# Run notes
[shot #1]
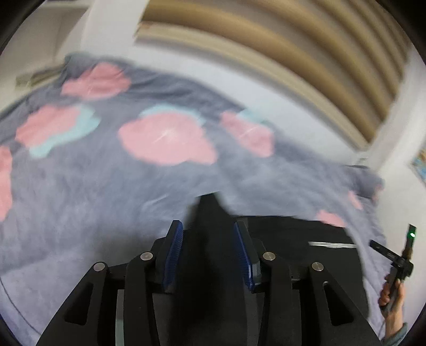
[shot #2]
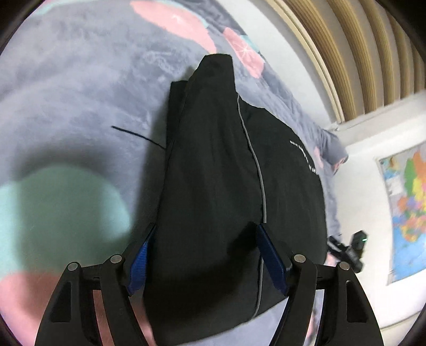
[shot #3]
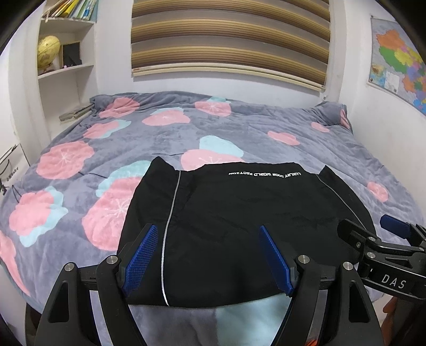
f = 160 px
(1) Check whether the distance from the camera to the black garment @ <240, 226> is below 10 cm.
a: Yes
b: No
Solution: b
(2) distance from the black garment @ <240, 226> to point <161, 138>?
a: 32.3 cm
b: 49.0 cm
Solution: b
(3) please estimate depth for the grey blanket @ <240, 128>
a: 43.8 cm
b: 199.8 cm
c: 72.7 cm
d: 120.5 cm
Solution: c
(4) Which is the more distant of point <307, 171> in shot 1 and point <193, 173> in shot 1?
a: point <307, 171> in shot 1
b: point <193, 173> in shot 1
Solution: a
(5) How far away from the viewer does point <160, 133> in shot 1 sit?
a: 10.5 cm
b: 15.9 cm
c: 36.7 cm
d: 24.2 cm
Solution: c
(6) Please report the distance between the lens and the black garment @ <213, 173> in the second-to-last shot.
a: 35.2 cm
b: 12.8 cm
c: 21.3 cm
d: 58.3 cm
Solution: b
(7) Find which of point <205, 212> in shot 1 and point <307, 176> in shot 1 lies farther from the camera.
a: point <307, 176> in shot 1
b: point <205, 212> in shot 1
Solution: a
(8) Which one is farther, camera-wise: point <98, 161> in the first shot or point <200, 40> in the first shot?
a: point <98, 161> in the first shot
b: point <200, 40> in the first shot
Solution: b
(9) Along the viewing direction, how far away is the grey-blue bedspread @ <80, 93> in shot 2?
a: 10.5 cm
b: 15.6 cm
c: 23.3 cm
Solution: a
